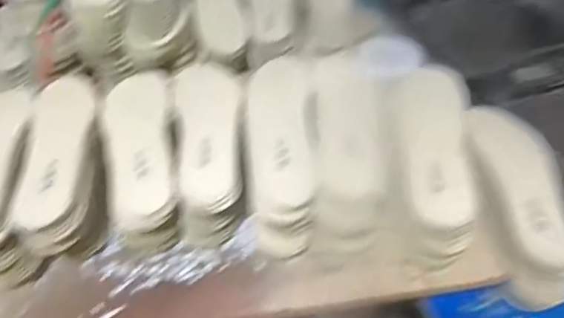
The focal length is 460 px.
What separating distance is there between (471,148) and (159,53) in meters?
0.453

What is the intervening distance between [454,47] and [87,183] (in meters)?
0.720

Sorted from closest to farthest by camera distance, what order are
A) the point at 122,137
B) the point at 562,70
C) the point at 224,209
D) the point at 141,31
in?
the point at 224,209
the point at 122,137
the point at 141,31
the point at 562,70

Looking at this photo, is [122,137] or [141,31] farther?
[141,31]

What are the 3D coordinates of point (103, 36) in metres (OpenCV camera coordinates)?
(-0.266, -0.183, 0.689)

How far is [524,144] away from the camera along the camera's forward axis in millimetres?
606

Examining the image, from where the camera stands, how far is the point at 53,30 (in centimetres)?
65.1

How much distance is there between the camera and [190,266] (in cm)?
56.1

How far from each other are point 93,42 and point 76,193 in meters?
0.283

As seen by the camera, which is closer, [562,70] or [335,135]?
[335,135]

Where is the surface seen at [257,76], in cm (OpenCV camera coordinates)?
(-3.4, -11.3, 63.1)

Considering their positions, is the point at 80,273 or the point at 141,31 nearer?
the point at 80,273

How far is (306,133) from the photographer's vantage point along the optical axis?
0.551m

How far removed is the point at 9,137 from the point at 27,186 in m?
0.089

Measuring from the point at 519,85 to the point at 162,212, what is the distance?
2.400ft

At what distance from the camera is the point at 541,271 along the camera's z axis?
51.6 centimetres

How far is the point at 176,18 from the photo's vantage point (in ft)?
2.232

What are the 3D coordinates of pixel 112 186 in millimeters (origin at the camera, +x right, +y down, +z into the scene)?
(-196, 31, 534)

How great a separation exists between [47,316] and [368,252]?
375 millimetres

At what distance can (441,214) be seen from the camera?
0.491 m

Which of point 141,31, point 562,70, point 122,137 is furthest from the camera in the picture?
point 562,70

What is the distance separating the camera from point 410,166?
51.6 centimetres

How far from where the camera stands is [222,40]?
0.779 metres
